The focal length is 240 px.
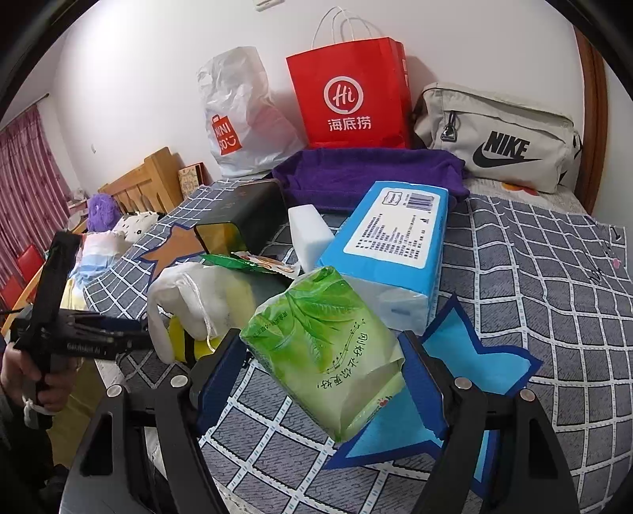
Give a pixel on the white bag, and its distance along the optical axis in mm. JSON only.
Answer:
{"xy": [198, 293], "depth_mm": 193}

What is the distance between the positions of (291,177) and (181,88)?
700 millimetres

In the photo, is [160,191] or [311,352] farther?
[160,191]

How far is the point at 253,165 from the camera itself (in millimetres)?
533

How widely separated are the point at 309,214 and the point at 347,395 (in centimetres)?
19.4

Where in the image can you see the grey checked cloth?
(534, 285)

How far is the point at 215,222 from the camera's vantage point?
0.269 meters

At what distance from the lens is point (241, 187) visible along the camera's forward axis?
13.53 inches

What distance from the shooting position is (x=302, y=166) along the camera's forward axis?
499 millimetres

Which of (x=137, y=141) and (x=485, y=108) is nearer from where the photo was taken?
(x=485, y=108)

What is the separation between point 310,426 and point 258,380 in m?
0.059

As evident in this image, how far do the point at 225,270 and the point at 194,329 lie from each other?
64mm

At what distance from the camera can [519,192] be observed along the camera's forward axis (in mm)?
317

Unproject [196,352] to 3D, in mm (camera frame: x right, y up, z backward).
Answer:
(-113, -75, -191)

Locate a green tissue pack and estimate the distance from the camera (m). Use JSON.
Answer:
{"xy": [328, 352], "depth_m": 0.098}

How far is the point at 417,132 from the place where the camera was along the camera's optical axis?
410mm

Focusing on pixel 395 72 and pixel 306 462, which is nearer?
pixel 306 462

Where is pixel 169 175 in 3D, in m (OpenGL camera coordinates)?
(-0.661, 0.410, -0.857)

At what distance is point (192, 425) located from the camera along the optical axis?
54mm

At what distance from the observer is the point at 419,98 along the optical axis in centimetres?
38.2

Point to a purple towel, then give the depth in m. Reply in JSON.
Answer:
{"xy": [368, 174], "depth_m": 0.427}
